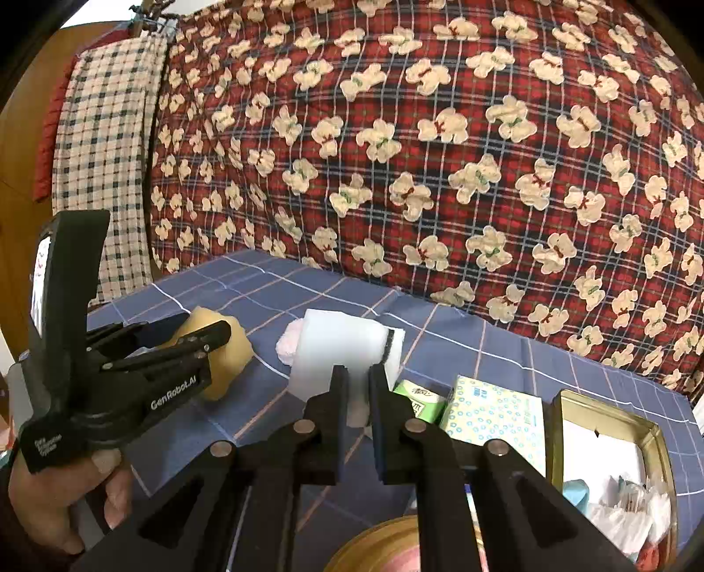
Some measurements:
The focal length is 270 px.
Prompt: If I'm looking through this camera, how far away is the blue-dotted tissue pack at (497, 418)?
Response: ~17.6 cm

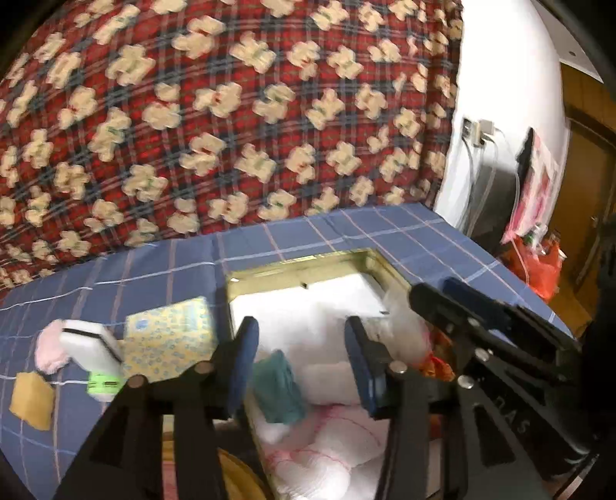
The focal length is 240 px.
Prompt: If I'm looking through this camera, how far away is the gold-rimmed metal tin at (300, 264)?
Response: ~28.5 cm

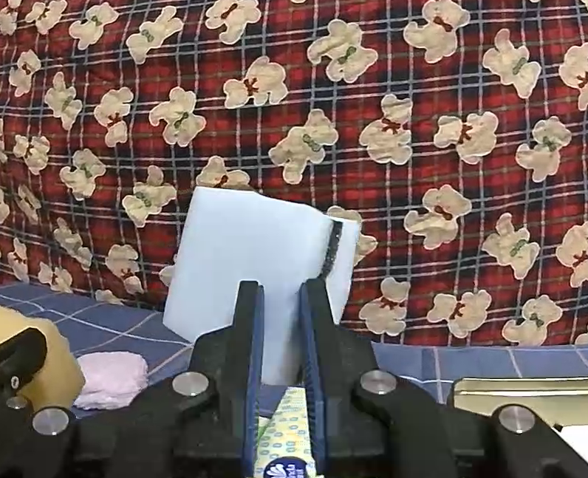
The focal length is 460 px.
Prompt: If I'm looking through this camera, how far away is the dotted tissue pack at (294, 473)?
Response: ~20.6 cm

